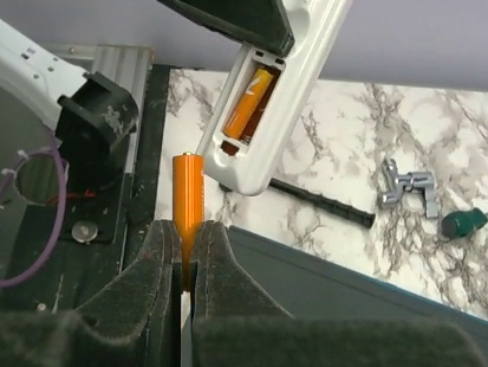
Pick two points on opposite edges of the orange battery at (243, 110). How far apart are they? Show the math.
Physical span ≈ 4.2 cm
Edge pixels: (229, 136), (266, 71)
Span in the image = √((266 − 229)² + (136 − 71)²) = 75 px
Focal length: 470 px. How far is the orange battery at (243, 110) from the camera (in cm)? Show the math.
Distance = focal length × physical span ÷ span in the image = 470 × 4.2 ÷ 75 = 26.3 cm
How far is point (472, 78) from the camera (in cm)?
84.7
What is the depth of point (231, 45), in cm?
79.7
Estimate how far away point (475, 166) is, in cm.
68.7
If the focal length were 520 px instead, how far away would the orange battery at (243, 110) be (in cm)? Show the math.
Distance = focal length × physical span ÷ span in the image = 520 × 4.2 ÷ 75 = 29.1 cm
